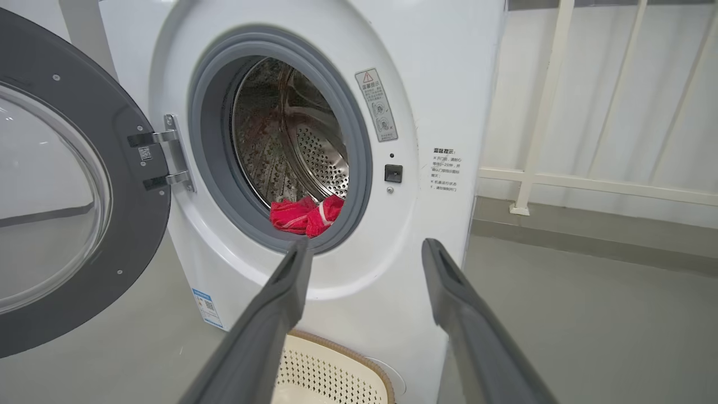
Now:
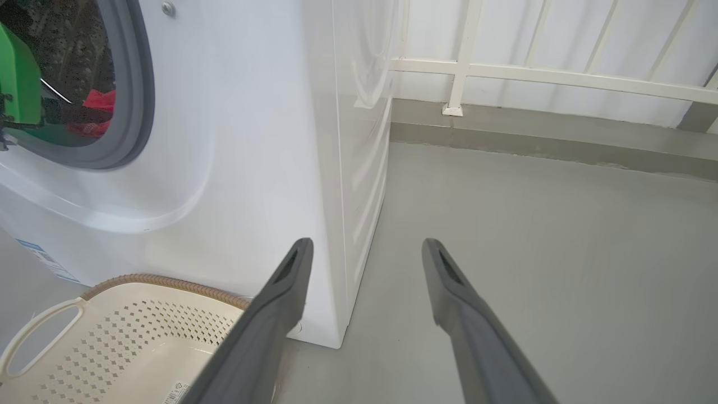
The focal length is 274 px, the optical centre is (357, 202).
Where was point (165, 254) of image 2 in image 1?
[321, 316]
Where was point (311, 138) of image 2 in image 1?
[460, 261]
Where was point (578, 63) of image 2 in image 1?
[640, 175]
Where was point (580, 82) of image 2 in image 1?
[644, 192]
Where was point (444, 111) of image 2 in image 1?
[511, 210]
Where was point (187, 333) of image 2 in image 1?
[306, 382]
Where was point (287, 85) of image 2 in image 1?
[454, 235]
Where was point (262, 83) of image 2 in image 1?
[440, 232]
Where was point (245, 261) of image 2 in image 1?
[384, 330]
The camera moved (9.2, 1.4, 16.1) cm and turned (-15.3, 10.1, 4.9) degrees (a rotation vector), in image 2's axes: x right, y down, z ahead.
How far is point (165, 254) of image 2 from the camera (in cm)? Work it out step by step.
Match in image 1: (321, 316)
Lens distortion: small
Without the rotation = (321, 316) rotated by (15.3, -10.1, -4.9) degrees = (281, 244)
Disparity in x = 281 - 165 = 116 px
Pixels from centre = 281 - 357 = -76 px
Depth = (focal length * move right - pixels from centre * move ahead) / disparity = (274 * 9.2 - (-76) * 16.1) / 116 = (2520.8 - (-1223.6)) / 116 = 3744.4 / 116 = 32.3 cm
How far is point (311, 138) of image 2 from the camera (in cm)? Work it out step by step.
Match in image 1: (460, 261)
Lens distortion: small
Without the rotation = (460, 261) rotated by (15.3, -10.1, -4.9) degrees = (408, 179)
Disparity in x = 408 - 311 = 97 px
Pixels from centre = 408 - 357 = 51 px
Depth = (focal length * move right - pixels from centre * move ahead) / disparity = (274 * 9.2 - 51 * 16.1) / 97 = (2520.8 - 821.1) / 97 = 1699.7 / 97 = 17.5 cm
